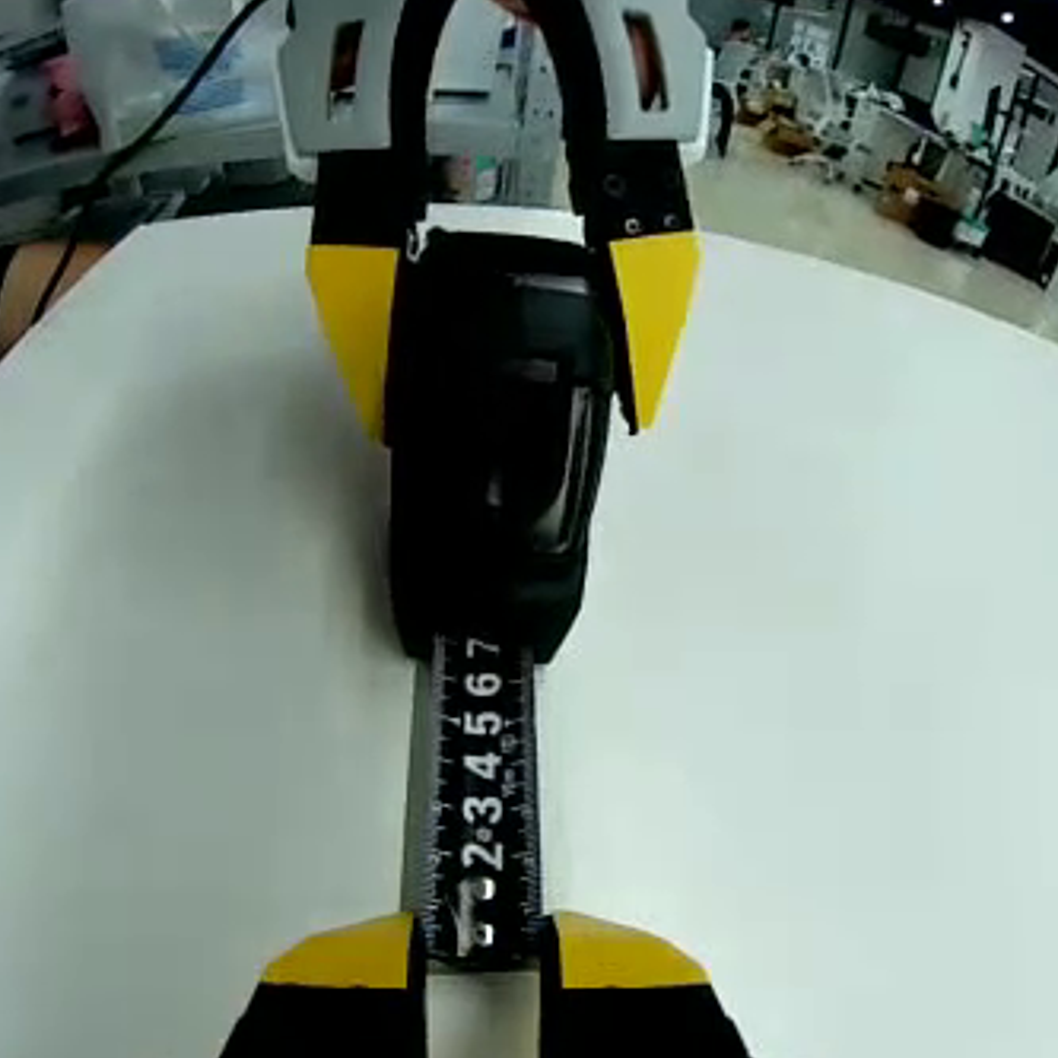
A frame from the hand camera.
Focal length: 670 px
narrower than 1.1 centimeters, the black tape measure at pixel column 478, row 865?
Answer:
Nope.
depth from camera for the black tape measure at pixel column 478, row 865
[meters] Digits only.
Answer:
0.123
